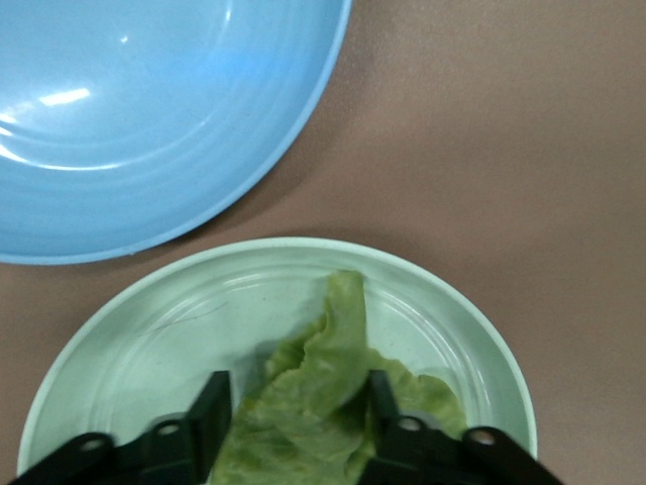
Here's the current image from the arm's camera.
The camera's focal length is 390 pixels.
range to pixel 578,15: 153 mm
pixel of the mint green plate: 162,344
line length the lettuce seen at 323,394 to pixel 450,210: 91 mm
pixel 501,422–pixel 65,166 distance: 206 mm
